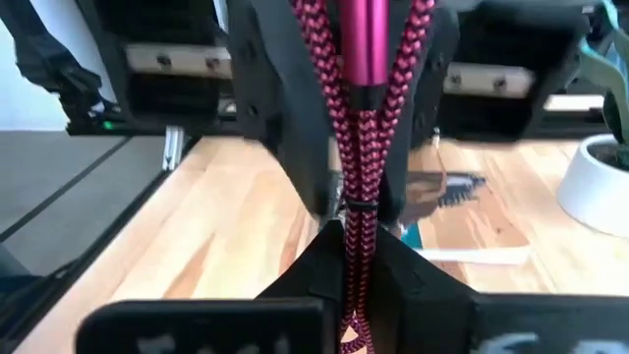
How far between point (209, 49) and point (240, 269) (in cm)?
25.9

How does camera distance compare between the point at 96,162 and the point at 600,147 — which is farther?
the point at 96,162

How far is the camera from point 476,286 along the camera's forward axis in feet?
0.982

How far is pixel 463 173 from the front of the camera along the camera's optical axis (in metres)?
0.435

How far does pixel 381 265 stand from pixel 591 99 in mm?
709

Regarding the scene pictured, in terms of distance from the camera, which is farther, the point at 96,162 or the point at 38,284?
the point at 96,162

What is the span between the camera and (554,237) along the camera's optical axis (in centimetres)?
34.1

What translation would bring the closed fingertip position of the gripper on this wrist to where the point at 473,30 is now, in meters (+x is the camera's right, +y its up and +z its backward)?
(0.048, 0.074, -0.012)

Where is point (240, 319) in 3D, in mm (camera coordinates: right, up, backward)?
(-9, -15, -34)

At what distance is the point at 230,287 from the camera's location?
1.034ft

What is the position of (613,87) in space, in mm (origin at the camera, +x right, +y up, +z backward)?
(278, 84, -299)

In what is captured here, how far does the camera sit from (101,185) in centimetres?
191.8

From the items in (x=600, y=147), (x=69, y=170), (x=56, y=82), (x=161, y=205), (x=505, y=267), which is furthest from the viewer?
(x=69, y=170)

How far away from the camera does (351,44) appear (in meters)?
0.062

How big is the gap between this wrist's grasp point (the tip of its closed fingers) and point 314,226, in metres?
0.272

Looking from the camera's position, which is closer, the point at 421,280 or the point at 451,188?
the point at 421,280

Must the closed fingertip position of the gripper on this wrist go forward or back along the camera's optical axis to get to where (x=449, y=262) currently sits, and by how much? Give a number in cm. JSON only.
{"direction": "forward", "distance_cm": 21.4}

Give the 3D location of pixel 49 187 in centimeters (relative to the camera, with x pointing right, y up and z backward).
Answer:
(-167.7, -7.2, -193.5)

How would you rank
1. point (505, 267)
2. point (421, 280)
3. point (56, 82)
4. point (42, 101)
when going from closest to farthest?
point (421, 280) → point (505, 267) → point (56, 82) → point (42, 101)

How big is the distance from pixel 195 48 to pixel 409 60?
9.3 centimetres

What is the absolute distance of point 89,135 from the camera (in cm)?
61.6

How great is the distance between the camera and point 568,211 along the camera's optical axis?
36.6cm

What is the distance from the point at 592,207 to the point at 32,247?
2.094 meters

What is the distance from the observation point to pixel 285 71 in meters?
0.109

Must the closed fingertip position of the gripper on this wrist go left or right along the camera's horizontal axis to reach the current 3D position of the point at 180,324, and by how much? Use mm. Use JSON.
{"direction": "left", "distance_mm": 26}

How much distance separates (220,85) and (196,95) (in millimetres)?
12

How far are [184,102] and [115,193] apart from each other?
206.4cm
